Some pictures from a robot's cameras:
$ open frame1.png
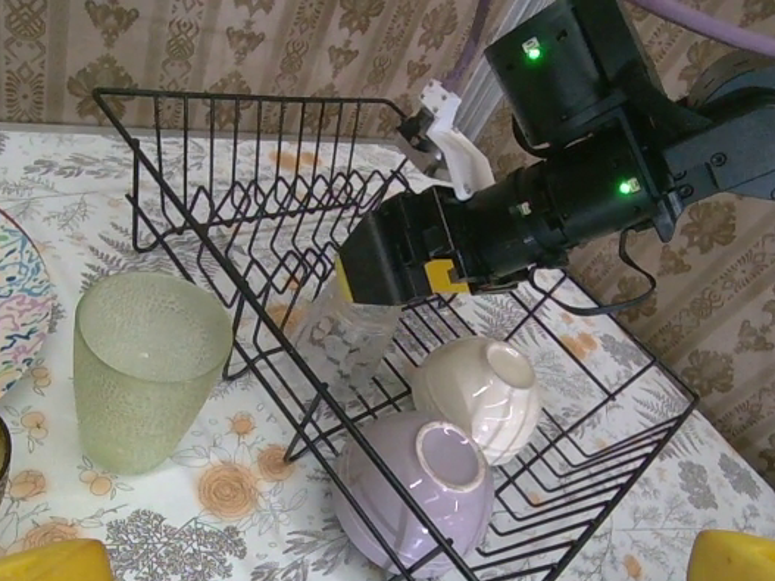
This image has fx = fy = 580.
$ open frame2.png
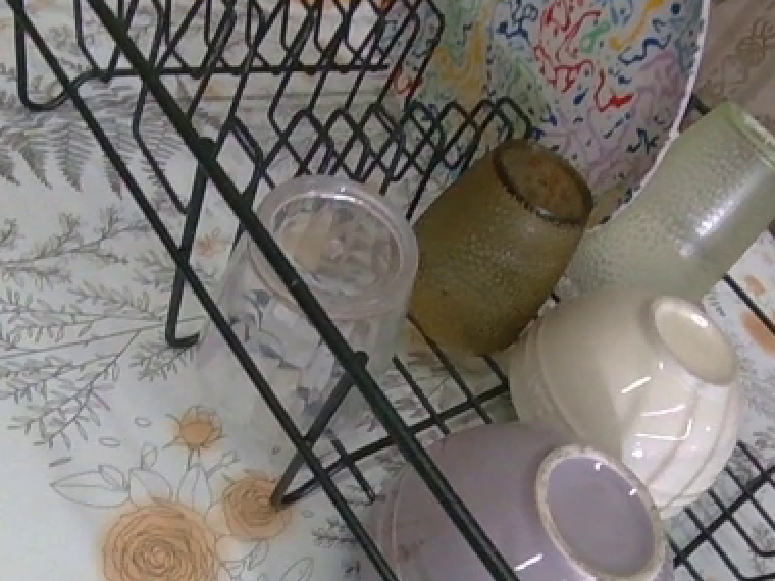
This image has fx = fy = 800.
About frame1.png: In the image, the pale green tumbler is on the left.
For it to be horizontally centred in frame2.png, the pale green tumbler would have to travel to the left.
